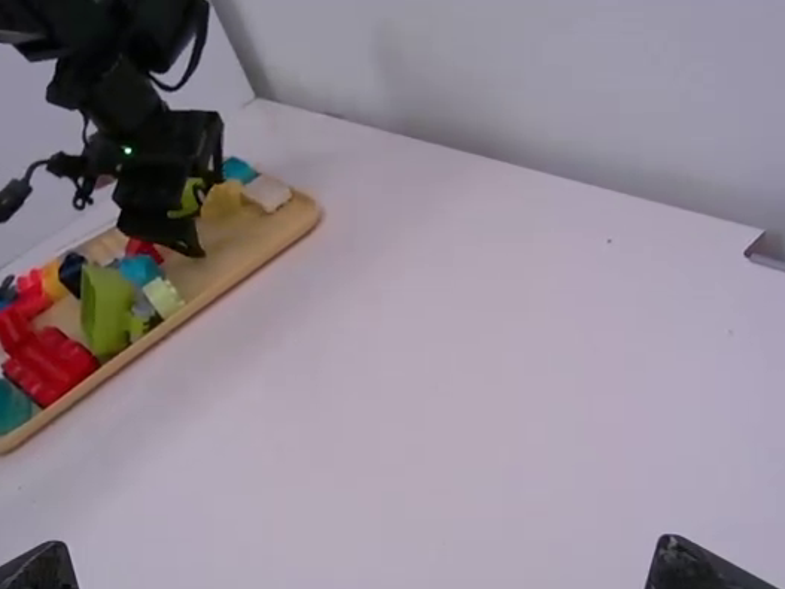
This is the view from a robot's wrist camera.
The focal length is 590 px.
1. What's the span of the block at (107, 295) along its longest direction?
Approximately 7.4 cm
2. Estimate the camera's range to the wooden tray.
Approximately 58.3 cm
